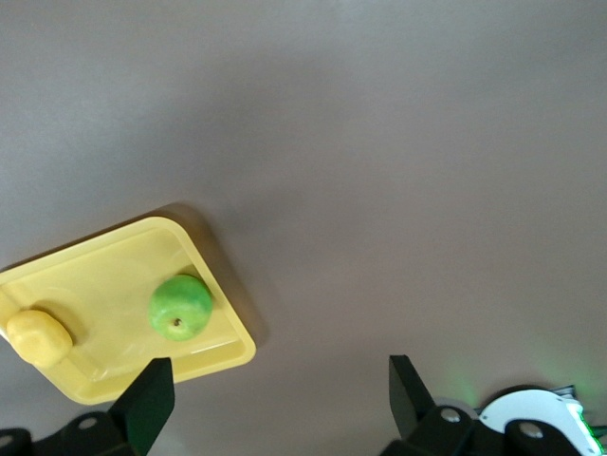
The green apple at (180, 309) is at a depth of 0.449 m.
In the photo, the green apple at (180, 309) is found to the left of the gripper.
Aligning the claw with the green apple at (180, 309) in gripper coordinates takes 0.140 m to the left and 0.071 m down.
